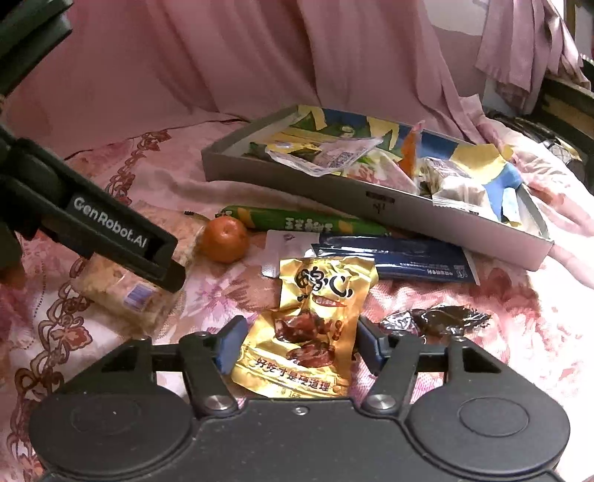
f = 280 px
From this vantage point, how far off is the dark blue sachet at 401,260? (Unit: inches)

7.9

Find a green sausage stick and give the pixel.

297,223

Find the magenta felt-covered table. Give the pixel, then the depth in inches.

No magenta felt-covered table visible.

